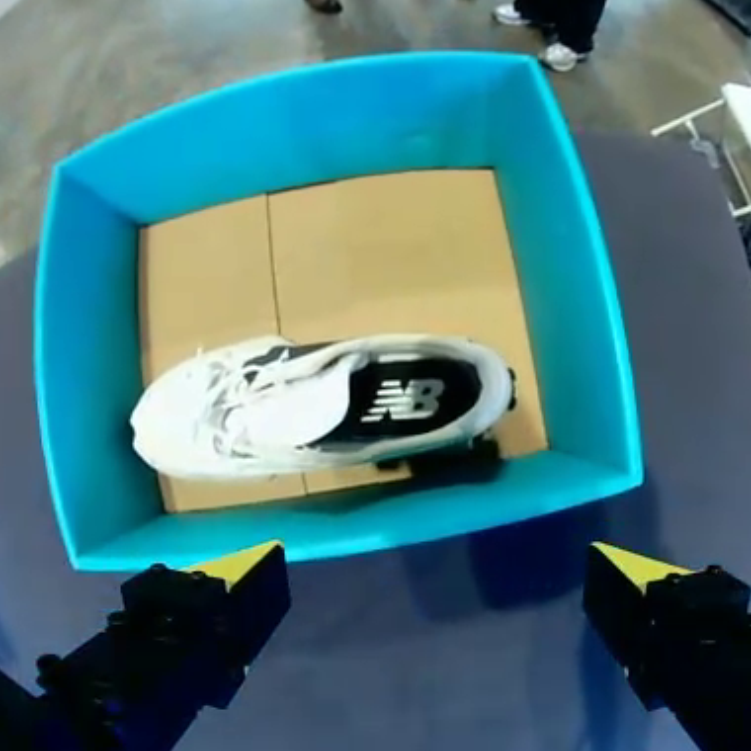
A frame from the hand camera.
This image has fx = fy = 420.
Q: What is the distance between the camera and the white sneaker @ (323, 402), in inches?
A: It's roughly 8.7 in from the lens.
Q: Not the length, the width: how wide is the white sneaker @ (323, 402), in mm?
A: roughly 72 mm
